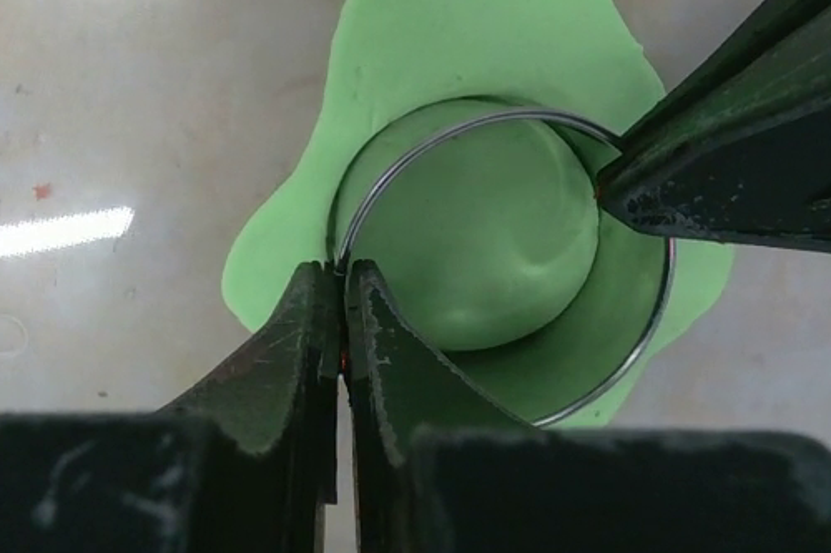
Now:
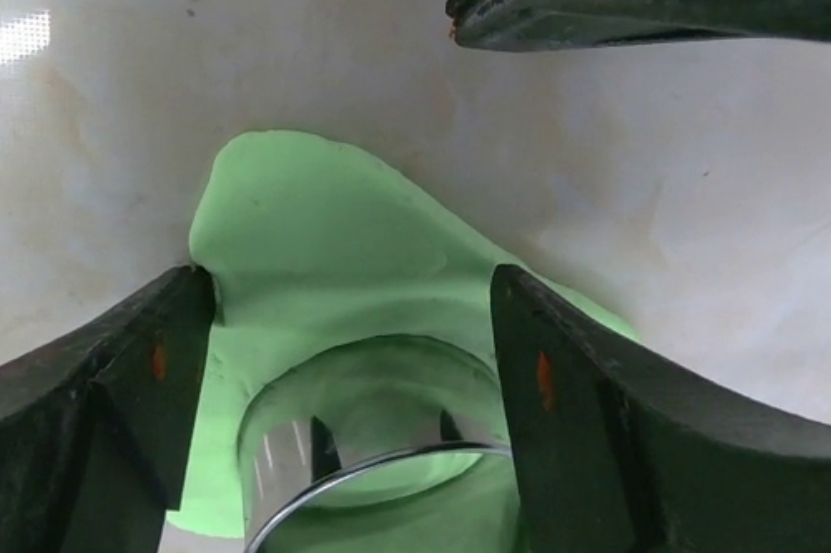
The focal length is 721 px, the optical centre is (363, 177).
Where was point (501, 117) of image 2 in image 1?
out of view
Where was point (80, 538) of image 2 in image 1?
on the gripper
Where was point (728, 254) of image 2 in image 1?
out of view
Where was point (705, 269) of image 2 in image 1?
out of view
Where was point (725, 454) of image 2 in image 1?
on the gripper
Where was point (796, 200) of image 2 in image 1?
out of view
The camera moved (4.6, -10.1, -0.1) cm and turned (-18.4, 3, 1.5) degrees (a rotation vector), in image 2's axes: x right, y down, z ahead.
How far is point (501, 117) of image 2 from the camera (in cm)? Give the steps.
In image 1: out of view, so can't triangulate
Depth ≈ 14.4 cm
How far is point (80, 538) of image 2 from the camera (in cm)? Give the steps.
In image 1: it moves with the camera, so can't triangulate
Depth ≈ 8.3 cm
